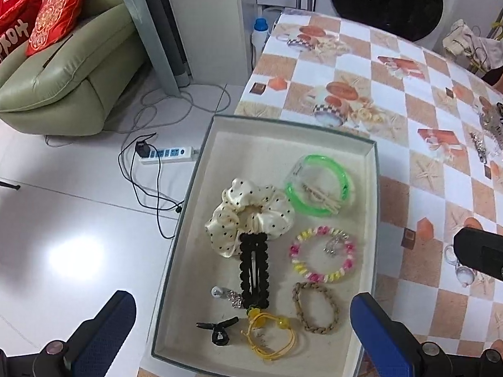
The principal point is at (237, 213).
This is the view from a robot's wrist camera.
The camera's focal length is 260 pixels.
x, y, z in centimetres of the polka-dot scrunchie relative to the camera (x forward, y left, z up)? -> [27.6, -0.6, 0.5]
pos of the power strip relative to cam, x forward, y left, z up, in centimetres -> [97.5, 30.1, 26.1]
